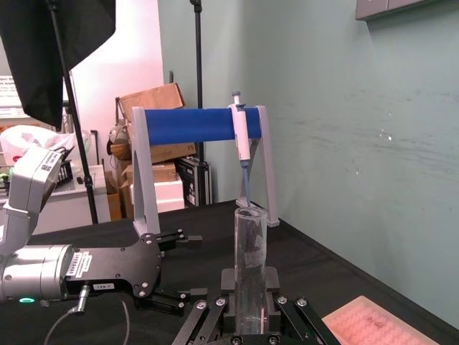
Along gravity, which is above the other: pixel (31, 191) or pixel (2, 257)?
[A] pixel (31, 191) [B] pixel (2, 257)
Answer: A
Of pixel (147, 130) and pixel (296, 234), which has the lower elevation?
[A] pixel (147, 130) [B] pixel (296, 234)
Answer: B
